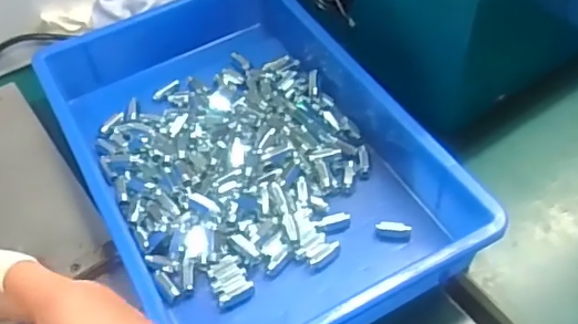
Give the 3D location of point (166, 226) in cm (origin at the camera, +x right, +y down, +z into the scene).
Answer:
(-9.4, 4.9, 48.5)

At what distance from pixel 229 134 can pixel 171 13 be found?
168 millimetres

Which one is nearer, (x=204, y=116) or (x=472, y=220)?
(x=472, y=220)

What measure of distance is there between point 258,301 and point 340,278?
0.063 meters

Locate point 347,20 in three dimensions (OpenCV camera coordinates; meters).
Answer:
(0.054, -0.132, 0.584)

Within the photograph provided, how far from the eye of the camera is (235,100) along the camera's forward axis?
0.576 meters

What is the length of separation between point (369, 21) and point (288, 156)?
0.149 metres

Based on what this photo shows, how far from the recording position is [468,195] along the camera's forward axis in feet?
1.481

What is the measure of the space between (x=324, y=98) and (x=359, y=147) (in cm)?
6.8

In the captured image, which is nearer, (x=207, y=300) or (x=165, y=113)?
(x=207, y=300)

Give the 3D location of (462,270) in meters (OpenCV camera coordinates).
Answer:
(0.130, 0.081, 0.478)

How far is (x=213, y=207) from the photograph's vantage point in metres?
0.490

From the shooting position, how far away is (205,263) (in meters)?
0.480

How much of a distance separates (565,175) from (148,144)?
356mm

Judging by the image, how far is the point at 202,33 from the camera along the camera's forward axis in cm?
64.5

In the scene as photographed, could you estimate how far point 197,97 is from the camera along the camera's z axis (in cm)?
57.7

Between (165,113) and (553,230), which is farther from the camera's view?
(165,113)

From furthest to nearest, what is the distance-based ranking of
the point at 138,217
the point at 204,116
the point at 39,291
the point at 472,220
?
the point at 204,116 → the point at 138,217 → the point at 472,220 → the point at 39,291

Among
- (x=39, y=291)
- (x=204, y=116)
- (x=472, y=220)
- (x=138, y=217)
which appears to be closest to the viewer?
(x=39, y=291)

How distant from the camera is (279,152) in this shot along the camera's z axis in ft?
1.713

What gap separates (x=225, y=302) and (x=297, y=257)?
0.064m

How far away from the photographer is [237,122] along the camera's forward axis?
54.3 cm

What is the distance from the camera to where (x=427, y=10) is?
1.633 feet
